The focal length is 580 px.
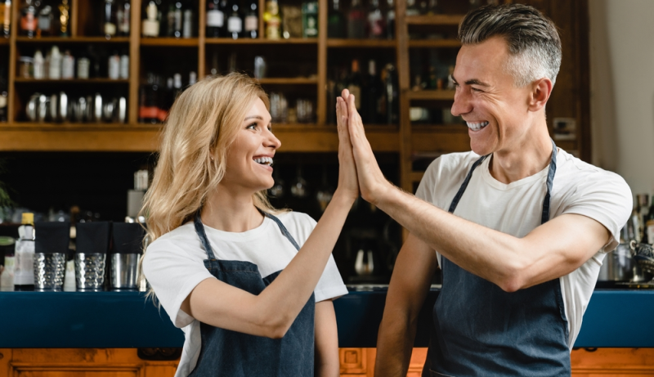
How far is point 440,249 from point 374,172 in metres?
0.21

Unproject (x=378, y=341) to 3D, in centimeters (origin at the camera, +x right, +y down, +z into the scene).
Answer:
(12, 36, 137)

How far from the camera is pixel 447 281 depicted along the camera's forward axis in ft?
4.32

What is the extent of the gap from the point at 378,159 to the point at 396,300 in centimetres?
251

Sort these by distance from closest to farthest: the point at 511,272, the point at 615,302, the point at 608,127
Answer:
the point at 511,272 → the point at 615,302 → the point at 608,127

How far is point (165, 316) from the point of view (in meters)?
1.50

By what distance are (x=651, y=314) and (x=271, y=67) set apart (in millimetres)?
3016

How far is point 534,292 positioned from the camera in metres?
1.22

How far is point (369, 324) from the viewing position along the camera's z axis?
150 centimetres

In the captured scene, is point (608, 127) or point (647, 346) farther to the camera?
point (608, 127)

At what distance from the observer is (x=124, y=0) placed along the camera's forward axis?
151 inches

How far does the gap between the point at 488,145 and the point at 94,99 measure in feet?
10.1

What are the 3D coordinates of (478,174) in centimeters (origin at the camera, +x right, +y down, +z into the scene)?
(36, -3, 136)

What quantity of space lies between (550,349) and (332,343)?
47 cm

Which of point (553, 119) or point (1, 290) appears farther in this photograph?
point (553, 119)

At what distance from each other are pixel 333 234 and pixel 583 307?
0.57m

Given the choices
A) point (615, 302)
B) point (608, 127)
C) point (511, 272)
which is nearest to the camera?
point (511, 272)

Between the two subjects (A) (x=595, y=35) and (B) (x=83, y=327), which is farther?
(A) (x=595, y=35)

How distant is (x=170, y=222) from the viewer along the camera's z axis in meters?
1.34

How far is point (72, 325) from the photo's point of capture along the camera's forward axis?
1507 millimetres

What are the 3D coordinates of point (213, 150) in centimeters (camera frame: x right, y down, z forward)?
(-26, -9, 134)

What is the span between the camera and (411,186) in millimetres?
3398

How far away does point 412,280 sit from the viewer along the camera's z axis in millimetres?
1360
